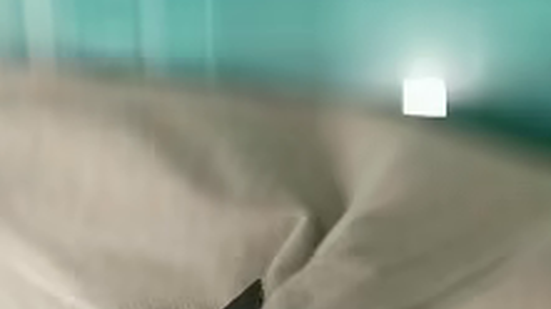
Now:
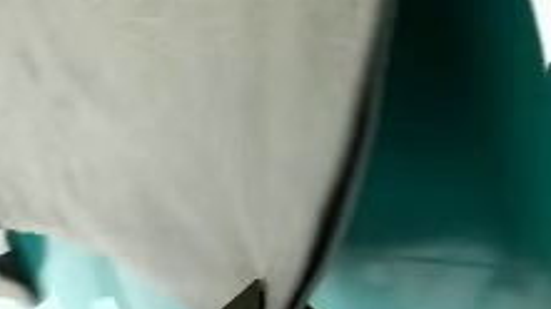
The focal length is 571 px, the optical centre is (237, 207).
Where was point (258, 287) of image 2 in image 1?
on the gripper
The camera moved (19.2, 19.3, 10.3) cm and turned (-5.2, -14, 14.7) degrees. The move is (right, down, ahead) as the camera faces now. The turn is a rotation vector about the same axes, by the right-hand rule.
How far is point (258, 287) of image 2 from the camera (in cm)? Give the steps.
In image 1: it moves with the camera, so can't triangulate
Estimated depth ≈ 16.1 cm
